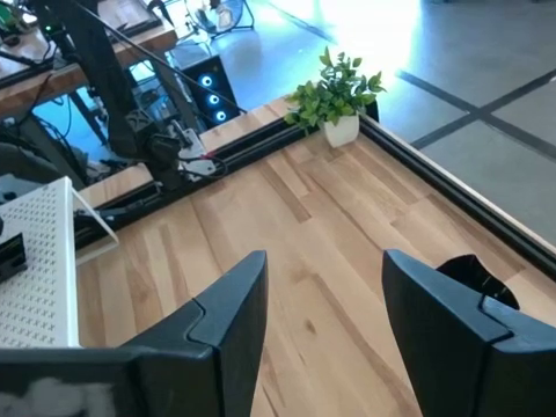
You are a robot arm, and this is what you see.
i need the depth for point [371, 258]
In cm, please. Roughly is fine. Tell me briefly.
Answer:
Point [371, 258] has a depth from the camera of 52 centimetres.
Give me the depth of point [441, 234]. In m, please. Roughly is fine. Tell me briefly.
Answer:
The z-distance from the camera to point [441, 234] is 0.52 metres.
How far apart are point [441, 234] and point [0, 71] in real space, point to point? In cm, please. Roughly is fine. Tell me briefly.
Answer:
The vector from point [441, 234] to point [0, 71] has a length of 184 centimetres.
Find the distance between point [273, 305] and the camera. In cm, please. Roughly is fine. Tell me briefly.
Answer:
The camera is separated from point [273, 305] by 51 centimetres.
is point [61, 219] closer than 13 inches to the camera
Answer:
No
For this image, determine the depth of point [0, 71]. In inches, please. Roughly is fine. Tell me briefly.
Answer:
The camera sees point [0, 71] at a depth of 63 inches.
